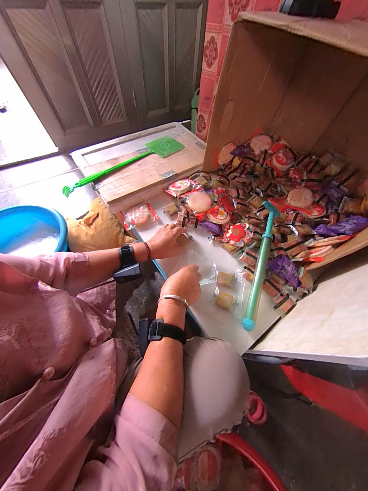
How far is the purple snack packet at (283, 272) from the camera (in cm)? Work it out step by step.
Endpoints: (268, 261), (300, 284)
True size ~ 11.2 cm
Apparent size = sqrt((300 - 268)**2 + (284 - 261)**2) = 39 px
Focal length ~ 160 px
Depth = focal length * true size / apparent size = 160 * 11.2 / 39 = 45.9 cm
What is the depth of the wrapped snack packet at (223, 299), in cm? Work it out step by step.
Endpoints: (213, 294), (234, 305)
True size ~ 6.3 cm
Apparent size = sqrt((234 - 213)**2 + (305 - 294)**2) = 24 px
Depth = focal length * true size / apparent size = 160 * 6.3 / 24 = 42.0 cm
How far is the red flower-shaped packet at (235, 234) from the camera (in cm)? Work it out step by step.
Endpoints: (223, 235), (252, 235)
True size ~ 9.5 cm
Apparent size = 252 - 223 = 29 px
Depth = focal length * true size / apparent size = 160 * 9.5 / 29 = 52.4 cm
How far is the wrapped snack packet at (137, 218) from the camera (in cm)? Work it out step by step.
Endpoints: (123, 223), (155, 212)
True size ~ 11.7 cm
Apparent size = sqrt((155 - 123)**2 + (223 - 212)**2) = 34 px
Depth = focal length * true size / apparent size = 160 * 11.7 / 34 = 55.1 cm
